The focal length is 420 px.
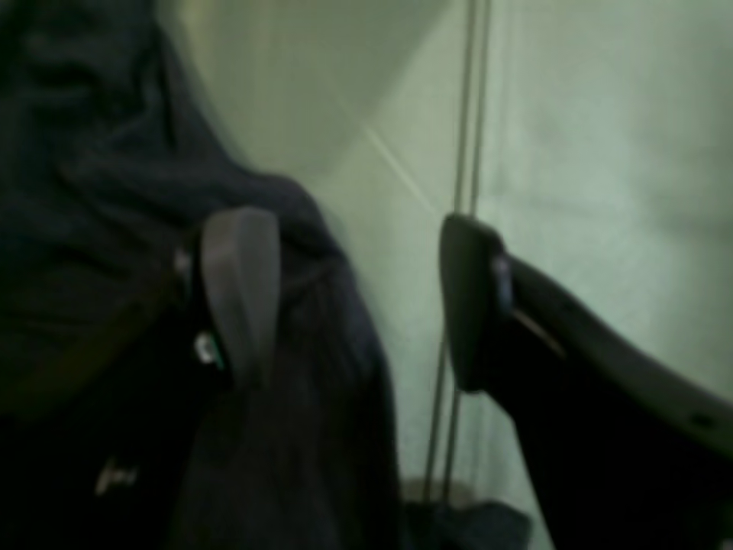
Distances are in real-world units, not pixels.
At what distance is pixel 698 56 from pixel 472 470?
0.21m

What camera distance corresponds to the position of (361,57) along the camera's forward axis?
0.18 m

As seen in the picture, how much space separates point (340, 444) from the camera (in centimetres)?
14.5

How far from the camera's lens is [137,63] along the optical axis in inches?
6.31

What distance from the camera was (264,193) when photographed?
6.35 inches

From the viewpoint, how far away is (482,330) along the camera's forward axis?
8.6cm

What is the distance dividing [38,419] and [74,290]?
11.7 cm

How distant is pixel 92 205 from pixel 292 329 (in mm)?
85

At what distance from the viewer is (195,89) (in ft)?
0.57

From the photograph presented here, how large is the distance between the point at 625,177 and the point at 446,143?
80 mm

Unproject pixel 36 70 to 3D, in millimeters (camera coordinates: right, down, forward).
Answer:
(-124, -77, 153)

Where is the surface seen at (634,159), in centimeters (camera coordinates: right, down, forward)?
(11.7, -5.0, 18.4)

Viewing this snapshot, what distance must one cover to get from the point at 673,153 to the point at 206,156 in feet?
0.65

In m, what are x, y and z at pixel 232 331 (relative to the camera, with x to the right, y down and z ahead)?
(-0.027, 0.011, 0.083)

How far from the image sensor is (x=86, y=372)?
6.1cm

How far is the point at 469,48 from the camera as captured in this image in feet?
0.60

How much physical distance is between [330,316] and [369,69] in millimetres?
109

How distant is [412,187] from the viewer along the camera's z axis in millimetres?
175

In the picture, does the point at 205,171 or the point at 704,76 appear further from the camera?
the point at 704,76

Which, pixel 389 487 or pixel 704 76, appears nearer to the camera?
pixel 389 487
